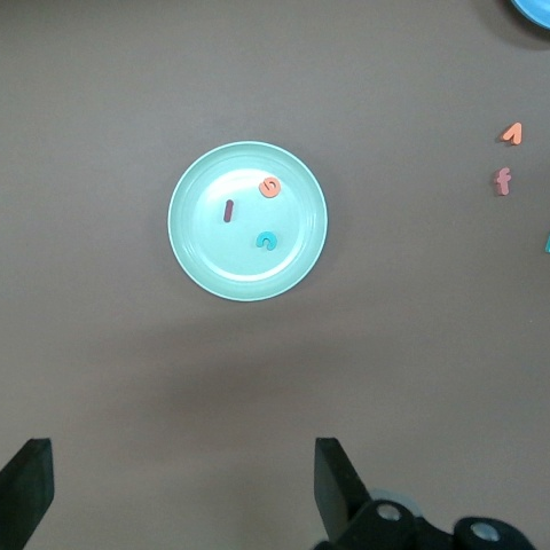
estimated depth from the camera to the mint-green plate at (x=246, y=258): 58 cm
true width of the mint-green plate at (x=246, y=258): 20 cm
